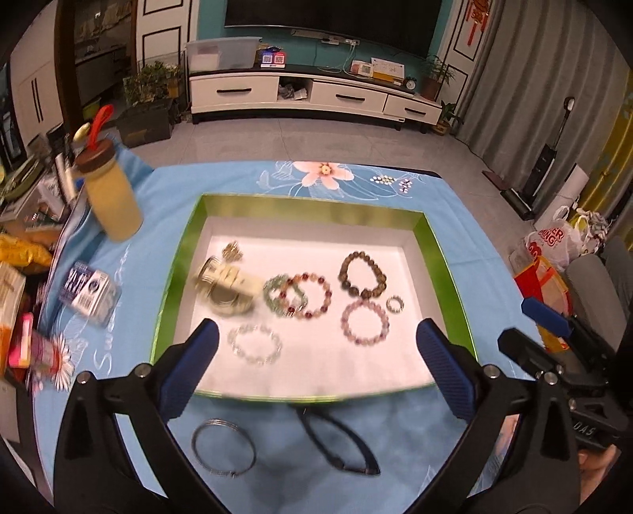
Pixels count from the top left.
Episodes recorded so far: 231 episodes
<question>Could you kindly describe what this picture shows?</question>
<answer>A gripper is held over a table with a blue floral cloth, where several beaded bracelets lie in a shallow green-edged white box, with a TV and a long cabinet in the room behind.</answer>
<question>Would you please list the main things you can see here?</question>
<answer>Bracelets, a shallow box, a tablecloth, a jar, gripper jaws, plants, a TV and a cabinet.</answer>
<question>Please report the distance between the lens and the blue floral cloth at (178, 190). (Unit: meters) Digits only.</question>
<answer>0.3</answer>
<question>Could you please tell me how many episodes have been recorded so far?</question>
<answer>231 episodes</answer>
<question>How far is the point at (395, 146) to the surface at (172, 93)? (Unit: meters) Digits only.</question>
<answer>1.7</answer>
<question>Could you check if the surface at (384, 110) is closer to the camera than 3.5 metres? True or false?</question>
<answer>True</answer>
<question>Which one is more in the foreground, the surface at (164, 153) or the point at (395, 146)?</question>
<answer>surface at (164, 153)</answer>
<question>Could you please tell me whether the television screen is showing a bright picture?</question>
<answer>No, the screen is dark.</answer>
